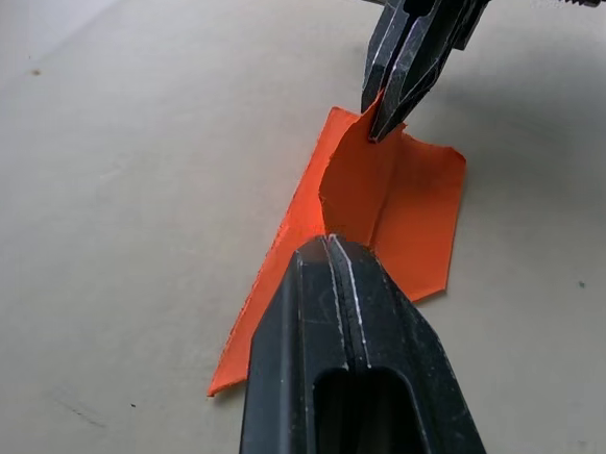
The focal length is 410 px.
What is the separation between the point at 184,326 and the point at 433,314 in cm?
9.4

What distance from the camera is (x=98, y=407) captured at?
128 millimetres

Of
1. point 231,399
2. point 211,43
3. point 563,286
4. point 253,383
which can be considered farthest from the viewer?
point 211,43

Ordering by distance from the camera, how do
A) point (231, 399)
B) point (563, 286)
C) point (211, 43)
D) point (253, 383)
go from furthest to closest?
point (211, 43)
point (563, 286)
point (231, 399)
point (253, 383)

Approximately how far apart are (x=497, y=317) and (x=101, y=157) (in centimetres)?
17.8

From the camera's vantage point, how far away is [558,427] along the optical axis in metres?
0.146

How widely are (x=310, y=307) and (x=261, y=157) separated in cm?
13.3

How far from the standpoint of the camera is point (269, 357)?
0.061 m

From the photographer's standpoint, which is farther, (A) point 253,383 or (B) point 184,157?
(B) point 184,157

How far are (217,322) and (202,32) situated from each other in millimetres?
167

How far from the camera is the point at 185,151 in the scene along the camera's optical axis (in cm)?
18.5

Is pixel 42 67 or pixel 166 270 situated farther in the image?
pixel 42 67

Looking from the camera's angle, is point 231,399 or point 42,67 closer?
point 231,399

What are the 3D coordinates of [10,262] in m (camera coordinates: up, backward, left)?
(-0.013, -0.147, 0.107)

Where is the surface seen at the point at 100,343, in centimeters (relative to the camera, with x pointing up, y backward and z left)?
(-3.9, -13.7, 6.9)

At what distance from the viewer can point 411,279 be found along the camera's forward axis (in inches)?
6.54

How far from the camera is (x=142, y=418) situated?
0.128m

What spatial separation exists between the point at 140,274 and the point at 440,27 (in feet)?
0.486

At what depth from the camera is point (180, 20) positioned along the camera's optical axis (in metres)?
0.230

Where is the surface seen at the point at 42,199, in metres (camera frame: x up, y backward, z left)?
(0.011, -0.162, 0.105)

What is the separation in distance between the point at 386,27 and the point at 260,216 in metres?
0.093

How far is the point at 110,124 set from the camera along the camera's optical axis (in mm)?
186

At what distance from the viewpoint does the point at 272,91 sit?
212 mm
